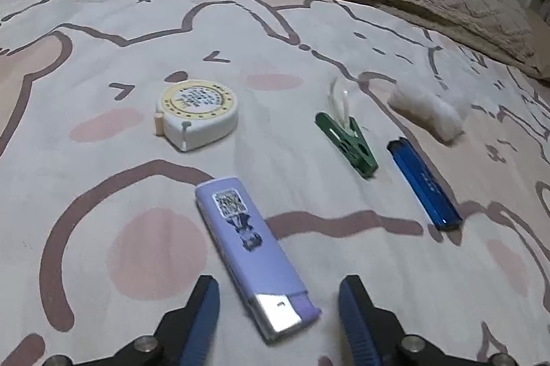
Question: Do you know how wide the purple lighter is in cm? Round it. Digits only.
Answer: 2

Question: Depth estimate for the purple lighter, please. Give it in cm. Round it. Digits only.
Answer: 12

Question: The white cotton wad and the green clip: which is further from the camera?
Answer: white cotton wad

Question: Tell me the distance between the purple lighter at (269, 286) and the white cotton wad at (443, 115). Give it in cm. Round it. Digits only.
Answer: 23

